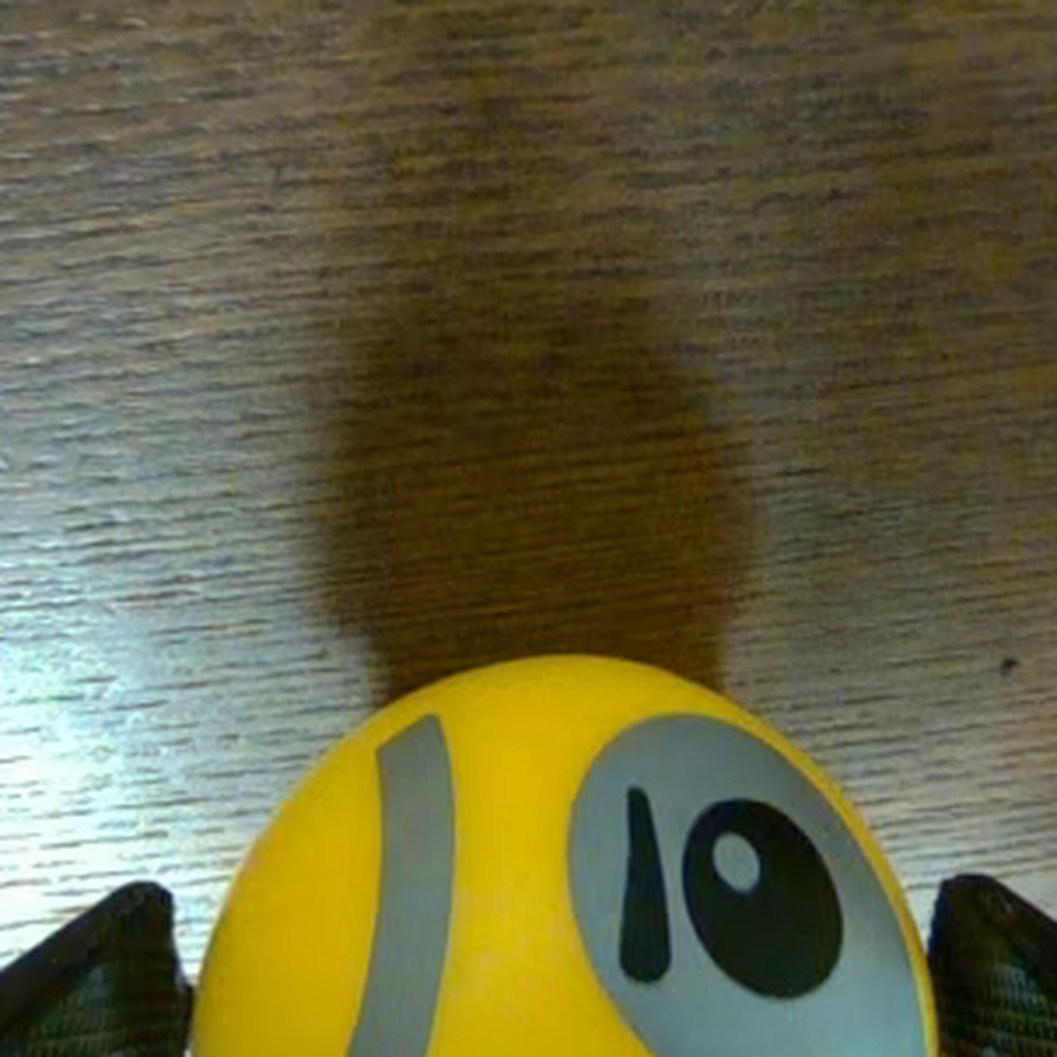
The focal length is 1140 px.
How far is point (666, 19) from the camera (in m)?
0.082
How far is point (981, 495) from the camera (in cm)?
10.4
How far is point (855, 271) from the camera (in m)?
0.092
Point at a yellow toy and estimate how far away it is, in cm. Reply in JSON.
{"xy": [568, 950], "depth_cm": 6.9}
